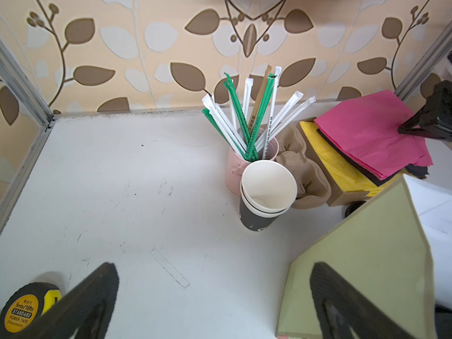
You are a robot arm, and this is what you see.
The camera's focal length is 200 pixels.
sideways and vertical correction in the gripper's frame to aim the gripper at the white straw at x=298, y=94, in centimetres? right: 15.0 / up: 3.1
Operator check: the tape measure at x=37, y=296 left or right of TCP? left
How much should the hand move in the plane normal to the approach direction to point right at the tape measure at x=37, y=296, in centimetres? left: 26.0 / down: 20.8
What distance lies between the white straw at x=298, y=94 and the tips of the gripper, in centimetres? 33.7
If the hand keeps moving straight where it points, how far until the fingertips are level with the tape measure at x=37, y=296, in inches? 4.7
